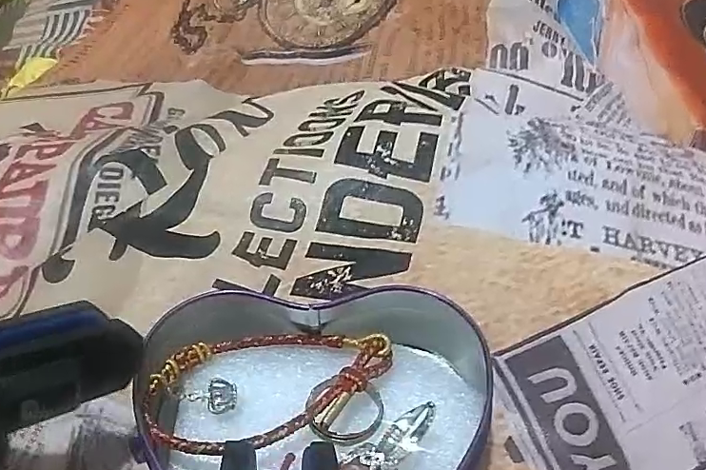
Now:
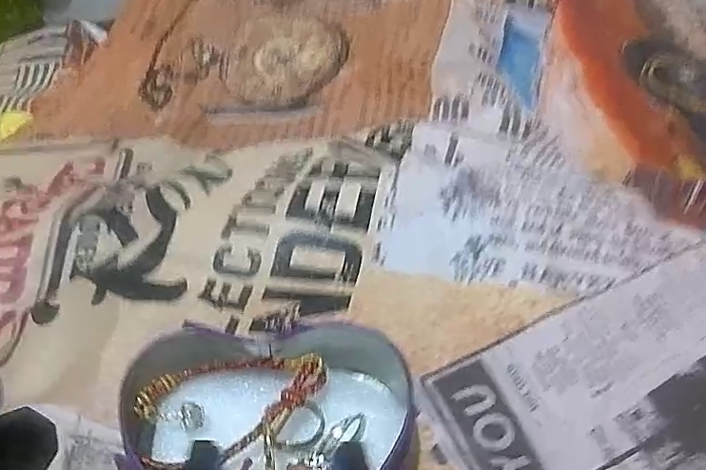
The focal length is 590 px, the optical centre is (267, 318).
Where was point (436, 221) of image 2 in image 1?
[506, 172]
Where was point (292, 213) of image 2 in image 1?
[342, 159]
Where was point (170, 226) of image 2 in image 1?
[202, 172]
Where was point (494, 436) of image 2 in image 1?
[576, 429]
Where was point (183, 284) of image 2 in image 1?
[215, 237]
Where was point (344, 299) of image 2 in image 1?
[404, 258]
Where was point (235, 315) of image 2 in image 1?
[275, 274]
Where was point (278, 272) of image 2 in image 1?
[326, 225]
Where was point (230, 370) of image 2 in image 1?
[271, 344]
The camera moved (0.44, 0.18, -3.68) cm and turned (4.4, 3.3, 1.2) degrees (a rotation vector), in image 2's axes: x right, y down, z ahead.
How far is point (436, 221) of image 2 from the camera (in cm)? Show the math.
Same point in image 1: (506, 172)
Lens distortion: too large to triangulate
Depth ≈ 27.1 cm
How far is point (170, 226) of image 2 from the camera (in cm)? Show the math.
Same point in image 1: (202, 172)
Lens distortion: small
With the camera's turn undone = (202, 172) rotated by (-4.4, -3.3, -1.2) degrees = (166, 220)
Parallax in y = 220 - 226 = -6 px, too small to triangulate
Depth ≈ 29.7 cm
